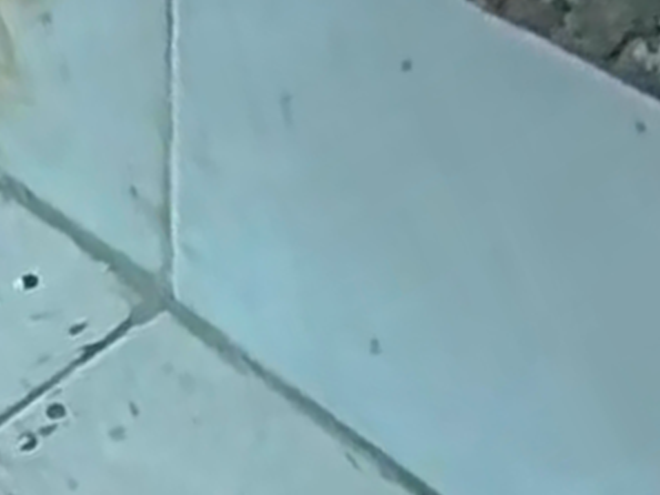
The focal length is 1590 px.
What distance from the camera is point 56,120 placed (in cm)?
52.4

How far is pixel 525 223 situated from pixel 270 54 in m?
0.084

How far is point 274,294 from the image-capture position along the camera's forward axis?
1.578 ft

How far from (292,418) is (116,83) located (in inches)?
4.64

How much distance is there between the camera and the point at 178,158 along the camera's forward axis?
0.485m

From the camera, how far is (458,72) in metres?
0.378

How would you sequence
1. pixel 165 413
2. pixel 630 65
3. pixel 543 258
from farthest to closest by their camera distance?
pixel 165 413 → pixel 543 258 → pixel 630 65

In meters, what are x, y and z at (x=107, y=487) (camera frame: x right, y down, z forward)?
(-0.067, 0.072, 0.473)

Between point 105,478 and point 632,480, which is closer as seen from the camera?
point 632,480

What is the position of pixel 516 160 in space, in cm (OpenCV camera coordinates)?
(4.4, -2.0, 38.2)

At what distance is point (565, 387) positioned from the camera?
1.356 ft

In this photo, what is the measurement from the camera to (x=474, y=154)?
0.390m

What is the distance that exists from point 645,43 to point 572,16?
0.71 inches

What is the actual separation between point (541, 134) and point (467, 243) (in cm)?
5.3

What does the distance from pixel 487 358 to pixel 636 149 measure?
9.6cm

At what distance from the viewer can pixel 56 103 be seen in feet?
1.703

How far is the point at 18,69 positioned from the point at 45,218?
0.196ft

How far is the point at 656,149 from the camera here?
1.143 feet

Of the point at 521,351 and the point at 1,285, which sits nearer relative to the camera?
the point at 521,351

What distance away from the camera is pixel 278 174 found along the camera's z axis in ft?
1.485

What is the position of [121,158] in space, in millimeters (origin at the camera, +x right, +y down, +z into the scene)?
(-68, -29, 510)

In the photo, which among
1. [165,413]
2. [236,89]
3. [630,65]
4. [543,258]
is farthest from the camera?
[165,413]
